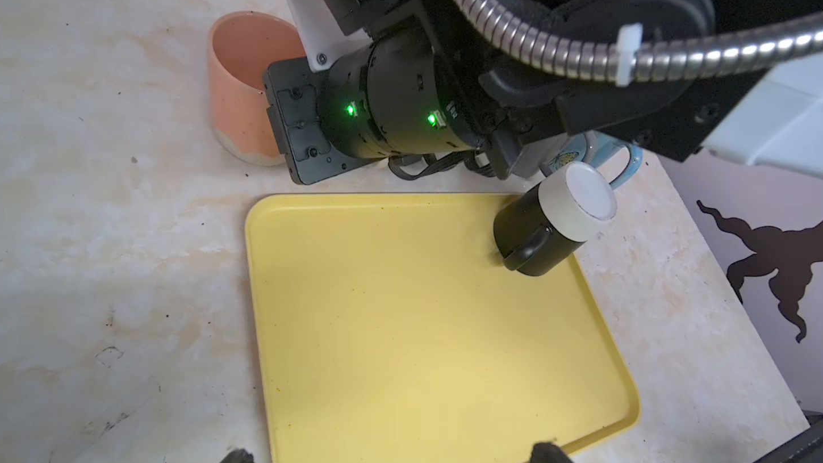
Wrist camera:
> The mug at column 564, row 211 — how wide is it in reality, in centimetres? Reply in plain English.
I'd estimate 7.4 cm.
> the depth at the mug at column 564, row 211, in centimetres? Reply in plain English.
37.2 cm.
